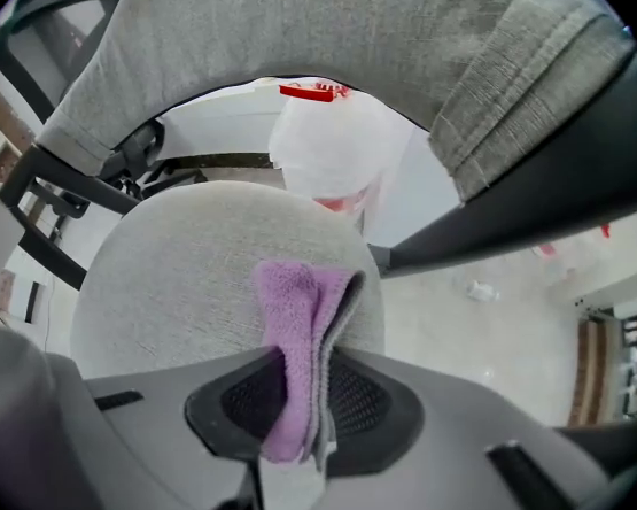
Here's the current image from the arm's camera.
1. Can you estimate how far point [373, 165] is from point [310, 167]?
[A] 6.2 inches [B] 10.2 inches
A
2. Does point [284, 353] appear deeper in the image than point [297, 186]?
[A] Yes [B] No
B
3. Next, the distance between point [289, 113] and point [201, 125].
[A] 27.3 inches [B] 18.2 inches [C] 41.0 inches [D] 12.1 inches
A
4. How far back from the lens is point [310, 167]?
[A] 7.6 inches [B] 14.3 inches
B
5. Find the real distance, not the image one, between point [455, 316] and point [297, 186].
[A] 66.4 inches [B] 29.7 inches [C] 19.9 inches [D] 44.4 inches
B
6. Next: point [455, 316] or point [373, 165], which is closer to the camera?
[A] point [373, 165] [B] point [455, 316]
A
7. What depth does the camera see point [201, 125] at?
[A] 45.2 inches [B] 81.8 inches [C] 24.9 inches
C
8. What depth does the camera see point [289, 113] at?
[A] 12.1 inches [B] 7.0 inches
A
